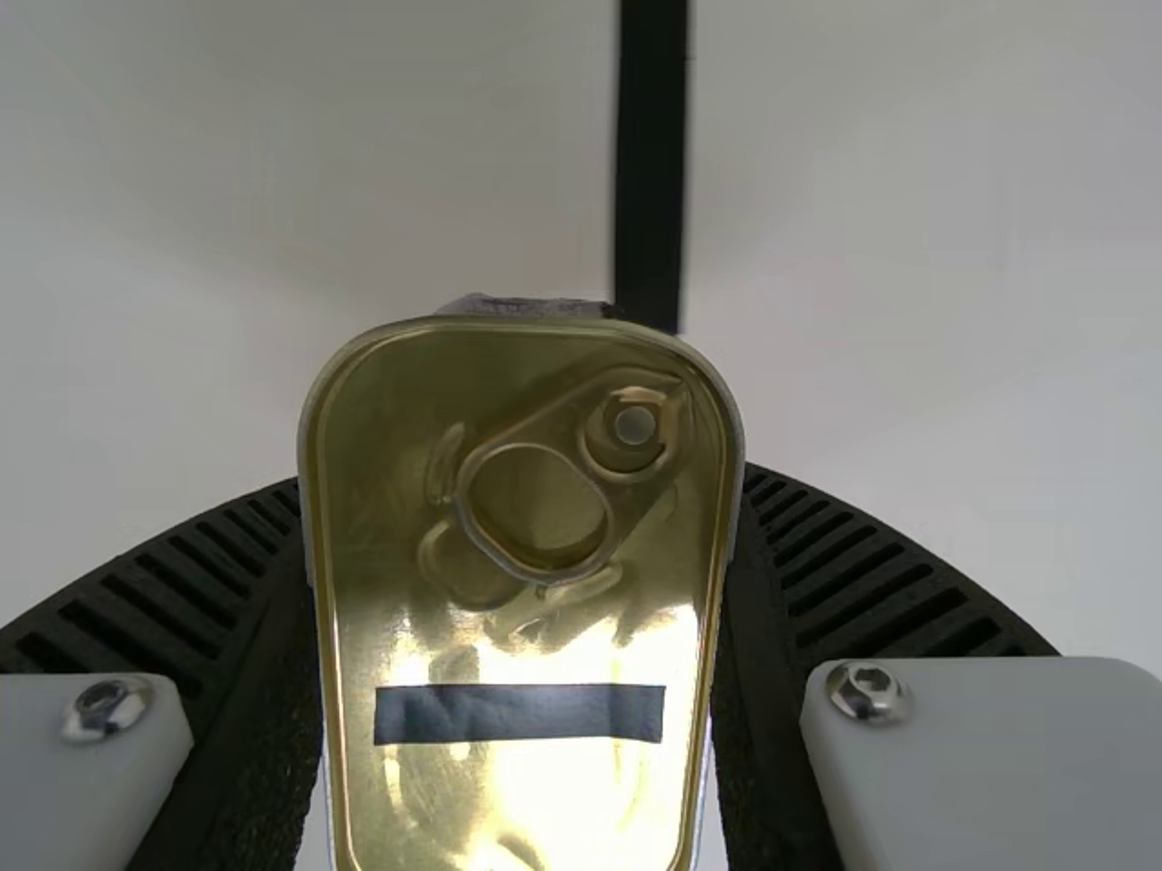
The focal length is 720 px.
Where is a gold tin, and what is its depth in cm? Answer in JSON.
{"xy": [525, 597], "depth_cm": 8.9}
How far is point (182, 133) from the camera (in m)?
0.173
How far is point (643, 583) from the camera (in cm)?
9.0
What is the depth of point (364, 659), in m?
0.090
